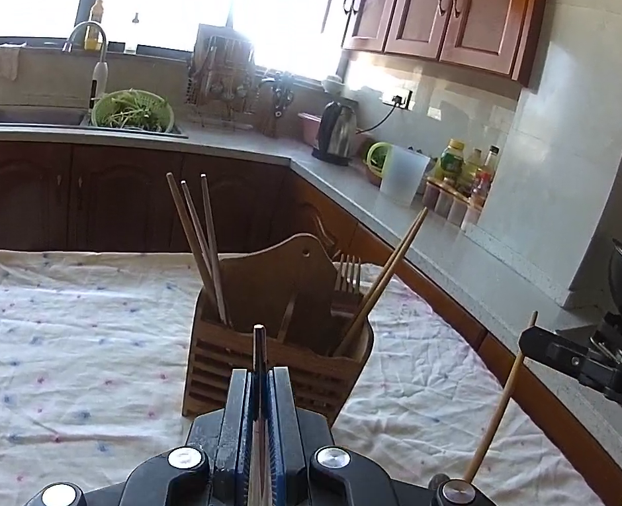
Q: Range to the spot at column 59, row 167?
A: Roughly 1.048 m from the viewpoint.
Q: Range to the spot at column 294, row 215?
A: Roughly 1.331 m from the viewpoint.
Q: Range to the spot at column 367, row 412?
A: Roughly 0.441 m from the viewpoint.
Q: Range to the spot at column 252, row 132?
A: Roughly 1.653 m from the viewpoint.
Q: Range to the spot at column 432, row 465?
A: Roughly 0.387 m from the viewpoint.
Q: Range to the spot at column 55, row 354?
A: Roughly 0.361 m from the viewpoint.
